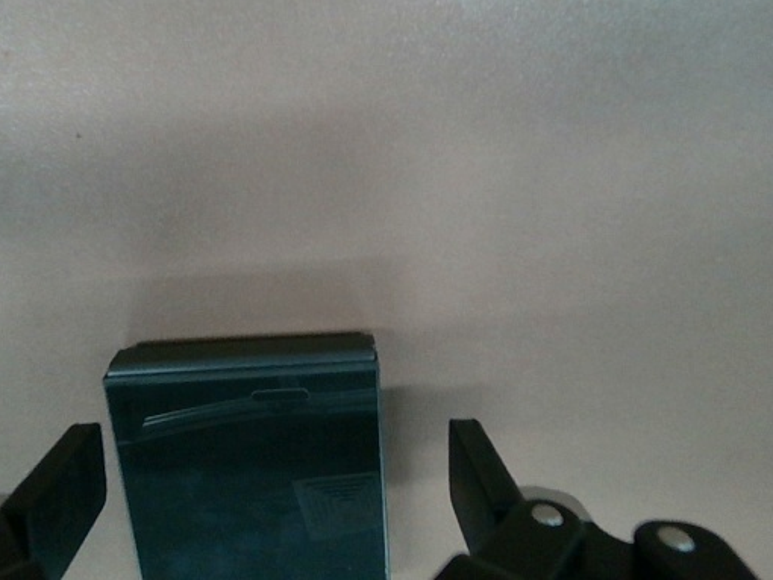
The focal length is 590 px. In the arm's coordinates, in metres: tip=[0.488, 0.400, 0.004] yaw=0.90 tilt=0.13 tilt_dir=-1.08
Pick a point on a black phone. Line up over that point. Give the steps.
Black phone: pixel (250, 473)
Going straight down, the gripper lands at: (277, 432)
Gap right in the picture ≈ -0.006 m
Gap up in the picture ≈ -0.006 m
Picture right, in the arm's axes = (cos(yaw), sin(yaw)) = (cos(0.90), sin(0.90)) = (0.622, 0.783)
Picture up, in the arm's axes = (-sin(yaw), cos(yaw)) = (-0.783, 0.622)
Move = gap right × picture right + gap up × picture up = -0.006 × (0.622, 0.783) + (-0.006) × (-0.783, 0.622) = (0.001, -0.008) m
New position = tip + move = (0.488, 0.400) + (0.001, -0.008) = (0.489, 0.392) m
Length of the move = √(0.001² + (-0.008)²) = 0.008 m
Lined up already (within 0.02 m)? 0.008 < 0.02, so yes
